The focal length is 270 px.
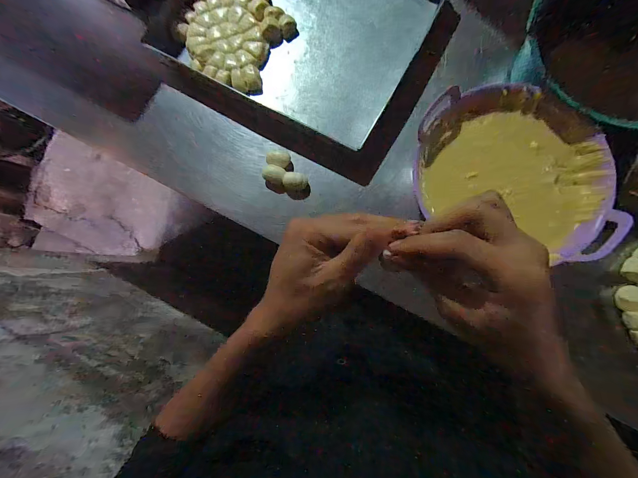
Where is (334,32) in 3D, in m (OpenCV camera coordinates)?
(0.033, -0.446, 0.586)

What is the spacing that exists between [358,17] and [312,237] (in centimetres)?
61.0

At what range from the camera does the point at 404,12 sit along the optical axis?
554mm

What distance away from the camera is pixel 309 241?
8.14 inches

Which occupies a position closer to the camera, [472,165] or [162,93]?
[472,165]

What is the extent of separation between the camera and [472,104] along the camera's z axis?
0.446 metres

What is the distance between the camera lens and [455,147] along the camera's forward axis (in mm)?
452

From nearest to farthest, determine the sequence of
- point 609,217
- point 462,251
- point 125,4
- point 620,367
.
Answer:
point 462,251 < point 609,217 < point 620,367 < point 125,4

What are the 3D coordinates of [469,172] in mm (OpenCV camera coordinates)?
(247, -109, 445)

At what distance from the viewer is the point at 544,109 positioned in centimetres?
43.4

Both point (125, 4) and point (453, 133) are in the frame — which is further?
point (125, 4)

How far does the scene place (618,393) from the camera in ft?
1.557

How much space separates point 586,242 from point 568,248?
0.022 metres

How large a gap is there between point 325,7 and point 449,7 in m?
0.258

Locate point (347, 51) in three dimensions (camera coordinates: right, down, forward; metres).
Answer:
(0.060, -0.401, 0.580)

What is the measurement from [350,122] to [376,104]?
6.2 cm

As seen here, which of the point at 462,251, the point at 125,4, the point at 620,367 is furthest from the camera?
the point at 125,4

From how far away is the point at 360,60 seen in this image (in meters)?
0.571

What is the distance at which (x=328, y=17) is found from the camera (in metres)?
0.589

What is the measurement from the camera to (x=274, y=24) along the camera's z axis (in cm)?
56.8

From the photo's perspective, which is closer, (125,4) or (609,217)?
(609,217)

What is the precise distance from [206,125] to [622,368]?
2.971 feet

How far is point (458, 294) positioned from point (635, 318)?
0.533 m
